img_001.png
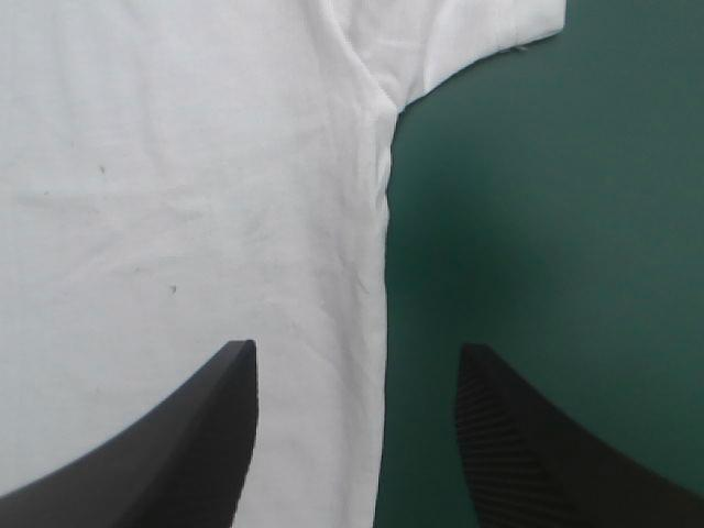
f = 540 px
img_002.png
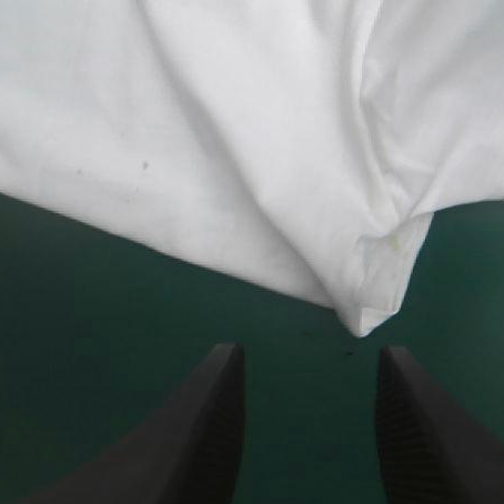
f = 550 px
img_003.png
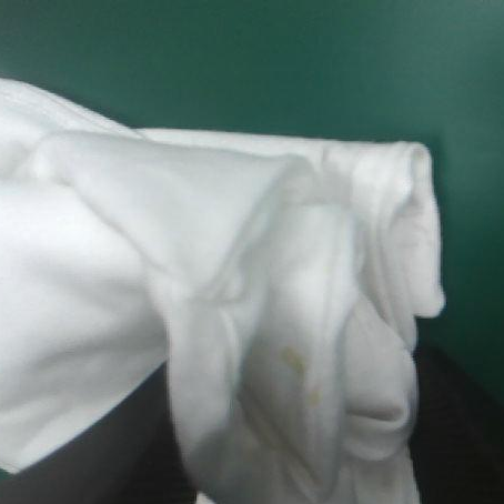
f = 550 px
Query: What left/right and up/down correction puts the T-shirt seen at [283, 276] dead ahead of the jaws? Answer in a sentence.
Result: Correction is 0.005 metres left and 0.031 metres up.
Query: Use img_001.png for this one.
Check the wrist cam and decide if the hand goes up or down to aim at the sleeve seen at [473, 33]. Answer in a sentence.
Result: Move up in the image.
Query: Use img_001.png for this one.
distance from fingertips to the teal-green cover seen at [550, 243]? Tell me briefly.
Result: Roughly 0.102 metres.
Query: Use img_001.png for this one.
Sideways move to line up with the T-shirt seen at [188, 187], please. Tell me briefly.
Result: Best guess: 0.063 metres left.
